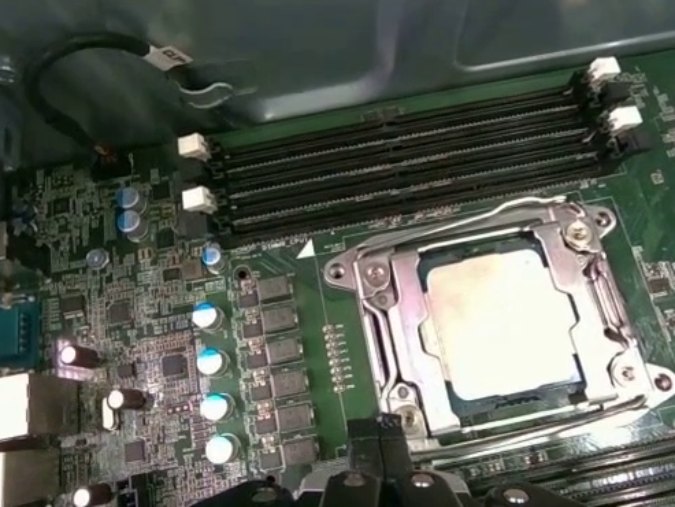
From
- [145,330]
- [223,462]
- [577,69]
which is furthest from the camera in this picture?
[577,69]

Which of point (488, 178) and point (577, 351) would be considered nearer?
point (577, 351)

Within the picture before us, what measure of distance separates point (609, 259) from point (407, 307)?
0.072m

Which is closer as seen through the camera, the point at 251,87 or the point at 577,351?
the point at 577,351

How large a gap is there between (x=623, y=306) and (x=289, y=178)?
0.392ft

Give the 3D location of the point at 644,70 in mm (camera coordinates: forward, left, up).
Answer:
(205, -119, 71)

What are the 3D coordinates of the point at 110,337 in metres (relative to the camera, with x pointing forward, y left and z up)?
(0.183, 0.076, -0.028)

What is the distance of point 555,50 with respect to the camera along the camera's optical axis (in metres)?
0.198

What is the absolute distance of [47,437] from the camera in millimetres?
163

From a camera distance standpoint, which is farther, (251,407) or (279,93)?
(279,93)

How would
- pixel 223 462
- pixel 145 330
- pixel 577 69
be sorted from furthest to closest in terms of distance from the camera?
pixel 577 69 → pixel 145 330 → pixel 223 462

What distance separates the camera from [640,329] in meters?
0.176

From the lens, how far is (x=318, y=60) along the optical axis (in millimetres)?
183

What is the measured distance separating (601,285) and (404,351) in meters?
0.068

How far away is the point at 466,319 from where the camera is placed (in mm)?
172

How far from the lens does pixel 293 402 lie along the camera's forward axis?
172mm

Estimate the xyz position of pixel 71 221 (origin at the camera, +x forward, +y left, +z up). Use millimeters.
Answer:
(196, 96, 12)

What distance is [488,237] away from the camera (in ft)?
0.596

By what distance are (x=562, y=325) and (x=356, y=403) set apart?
69mm

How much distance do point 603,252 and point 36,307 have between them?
0.192 metres

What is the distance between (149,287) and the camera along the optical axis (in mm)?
188

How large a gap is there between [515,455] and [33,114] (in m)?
0.182

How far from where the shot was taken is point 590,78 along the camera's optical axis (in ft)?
0.617
